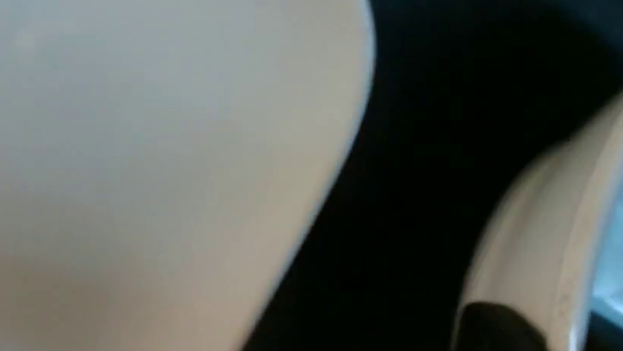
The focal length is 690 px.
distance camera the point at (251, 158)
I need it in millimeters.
151
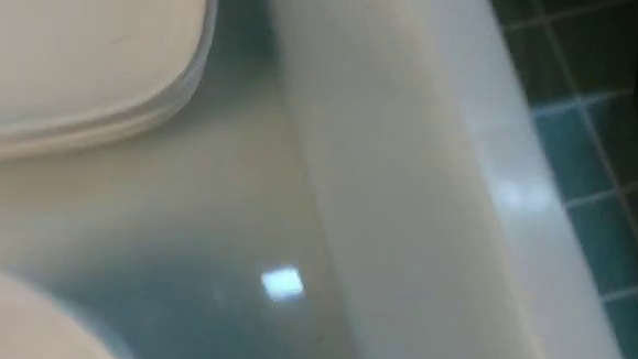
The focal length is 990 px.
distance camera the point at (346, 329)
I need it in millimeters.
362
